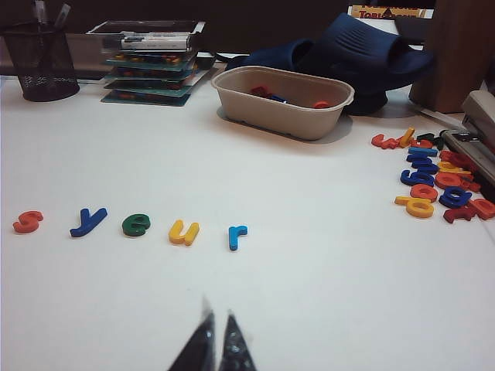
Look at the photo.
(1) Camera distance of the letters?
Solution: 12.2 inches.
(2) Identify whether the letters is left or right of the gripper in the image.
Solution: Left.
